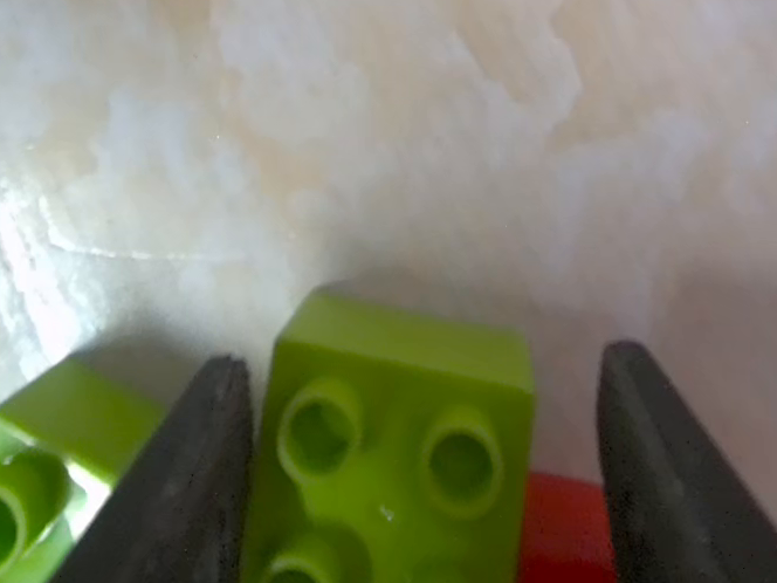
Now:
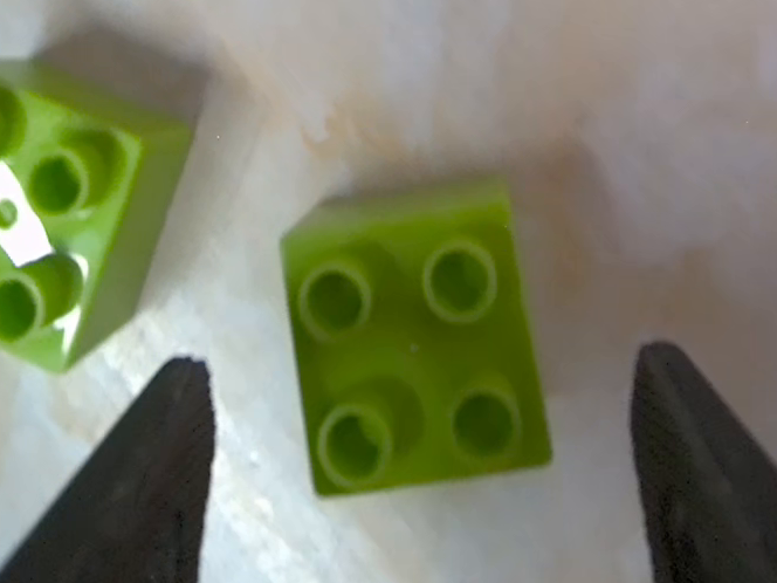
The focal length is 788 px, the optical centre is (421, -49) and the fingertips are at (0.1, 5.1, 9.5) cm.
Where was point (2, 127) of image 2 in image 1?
[45, 508]
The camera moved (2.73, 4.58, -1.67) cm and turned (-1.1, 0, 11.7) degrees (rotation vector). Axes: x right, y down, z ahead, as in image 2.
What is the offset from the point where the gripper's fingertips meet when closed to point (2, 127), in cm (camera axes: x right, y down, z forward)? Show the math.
In image 1: (45, 508)
Lens distortion: small
Without the rotation = (45, 508) rotated by (1.1, 0, -11.7) degrees = (168, 549)
Shift in y = 549 - 127 = 422 px
Pixels from centre = 549 - (-49) = 598 px
Depth = (focal length × move down - pixels from centre × move ahead) / shift = (788 × 4.58 - 598 × (-1.67)) / 422 = (3609.04 - (-998.66)) / 422 = 4607.7 / 422 = 10.9 cm
Right of the camera = (x - centre x) × depth / focal length = (2 - 421) × 10.9 / 788 = -5.8 cm
Down from the camera = (y - centre y) × depth / focal length = (127 - (-49)) × 10.9 / 788 = 2.4 cm
From the fingertips = (right, down, depth) - fingertips = (-5.8, 2.4, 10.9) - (0.1, 5.1, 9.5) = (-5.9, -2.7, 1.4) cm
Between the fingers? no
